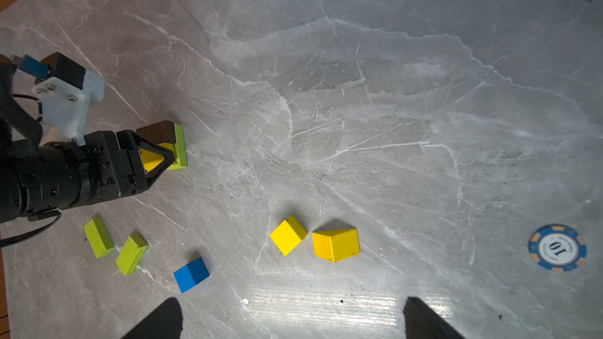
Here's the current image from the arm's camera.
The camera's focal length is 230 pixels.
Q1. Which of the two, the blue wooden cube located at 192,273 or the yellow wooden cube located at 336,244, is closer to the fingers of the gripper?
A1. The yellow wooden cube

Q2. how far forward along the gripper's pointing direction is the blue round chip relative to the finger tips
Give it in cm. Roughly is fine.
A2. 10 centimetres

Q3. Is the blue round chip left or right of the gripper, and by how much in cm? Roughly is fine.
A3. 25 centimetres to the right

